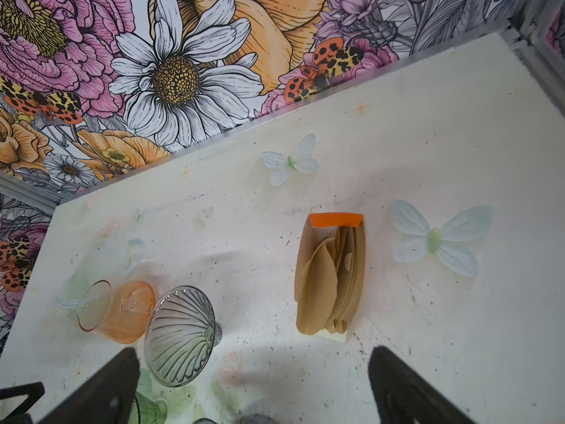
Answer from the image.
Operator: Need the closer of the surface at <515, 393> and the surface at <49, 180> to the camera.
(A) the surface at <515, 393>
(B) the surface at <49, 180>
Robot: (A) the surface at <515, 393>
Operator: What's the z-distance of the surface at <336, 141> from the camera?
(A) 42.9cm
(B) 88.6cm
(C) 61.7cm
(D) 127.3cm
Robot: (A) 42.9cm
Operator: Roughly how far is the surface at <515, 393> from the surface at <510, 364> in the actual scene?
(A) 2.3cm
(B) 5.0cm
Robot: (A) 2.3cm
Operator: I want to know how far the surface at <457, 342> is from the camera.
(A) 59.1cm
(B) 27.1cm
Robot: (B) 27.1cm
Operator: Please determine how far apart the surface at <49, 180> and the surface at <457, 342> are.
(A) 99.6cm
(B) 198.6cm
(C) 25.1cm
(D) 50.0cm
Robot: (A) 99.6cm
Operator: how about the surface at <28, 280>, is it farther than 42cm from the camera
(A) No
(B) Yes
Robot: (B) Yes
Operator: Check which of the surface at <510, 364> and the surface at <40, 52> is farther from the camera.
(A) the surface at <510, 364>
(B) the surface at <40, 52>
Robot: (B) the surface at <40, 52>
